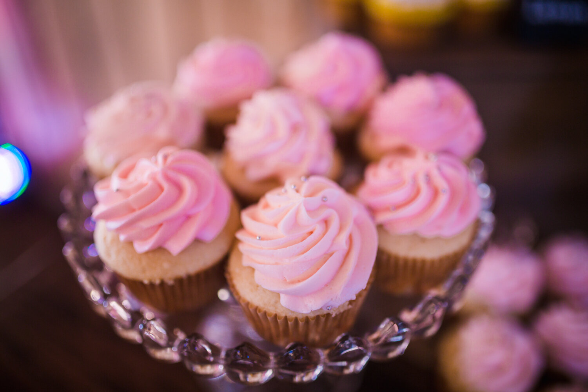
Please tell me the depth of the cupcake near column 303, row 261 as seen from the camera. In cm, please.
21.8 centimeters

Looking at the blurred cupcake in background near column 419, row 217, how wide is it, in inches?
2.8 inches

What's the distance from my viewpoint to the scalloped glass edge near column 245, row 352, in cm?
21.0 centimeters

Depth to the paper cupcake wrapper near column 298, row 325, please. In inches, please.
9.1 inches

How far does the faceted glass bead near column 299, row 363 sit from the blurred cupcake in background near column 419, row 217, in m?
0.095 meters

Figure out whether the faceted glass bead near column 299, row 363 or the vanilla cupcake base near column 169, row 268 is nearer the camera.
the faceted glass bead

